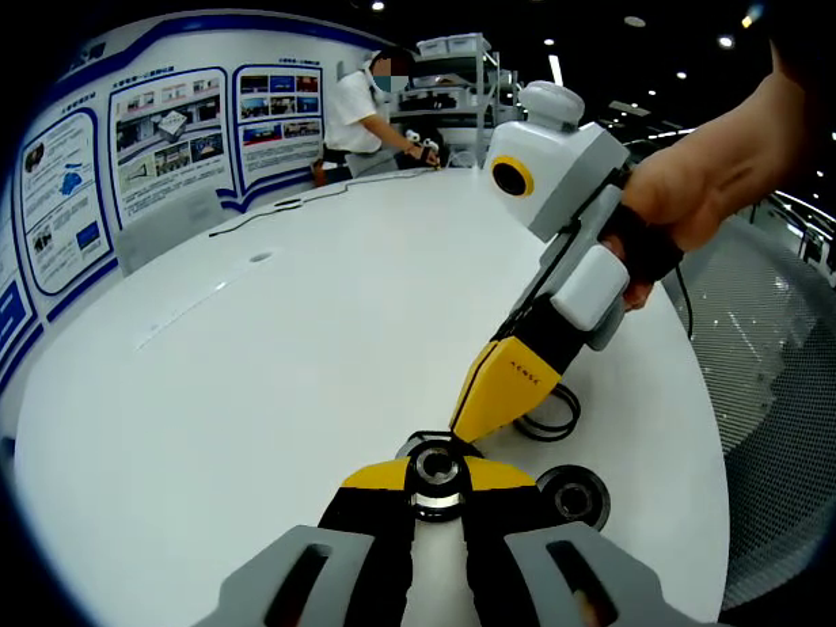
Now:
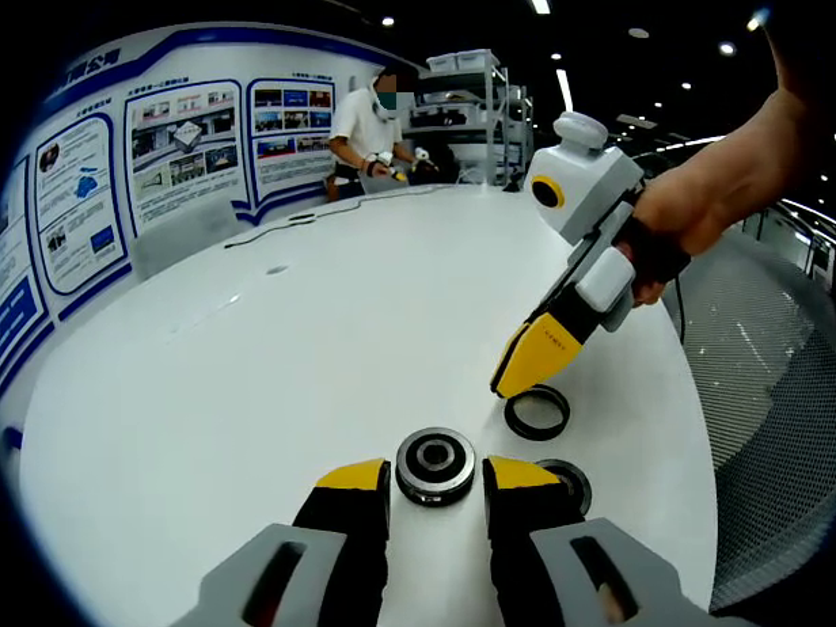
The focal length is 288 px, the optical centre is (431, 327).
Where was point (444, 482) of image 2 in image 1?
[445, 497]
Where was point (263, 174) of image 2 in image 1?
[250, 161]
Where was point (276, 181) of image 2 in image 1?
[262, 167]
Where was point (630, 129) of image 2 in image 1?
[622, 116]
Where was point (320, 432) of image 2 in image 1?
[309, 438]
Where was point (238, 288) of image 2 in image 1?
[221, 279]
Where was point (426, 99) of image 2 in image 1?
[415, 83]
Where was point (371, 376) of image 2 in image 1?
[362, 373]
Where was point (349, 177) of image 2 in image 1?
[337, 161]
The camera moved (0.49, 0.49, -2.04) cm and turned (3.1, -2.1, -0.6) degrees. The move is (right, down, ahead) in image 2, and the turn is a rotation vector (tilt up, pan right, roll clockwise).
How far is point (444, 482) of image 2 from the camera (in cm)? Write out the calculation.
Match in image 1: (445, 497)
Lens distortion: too large to triangulate
Depth by eye ≈ 12.7 cm
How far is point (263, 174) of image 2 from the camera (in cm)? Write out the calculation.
Match in image 1: (250, 161)
Lens distortion: too large to triangulate
Depth by eye ≈ 175.1 cm
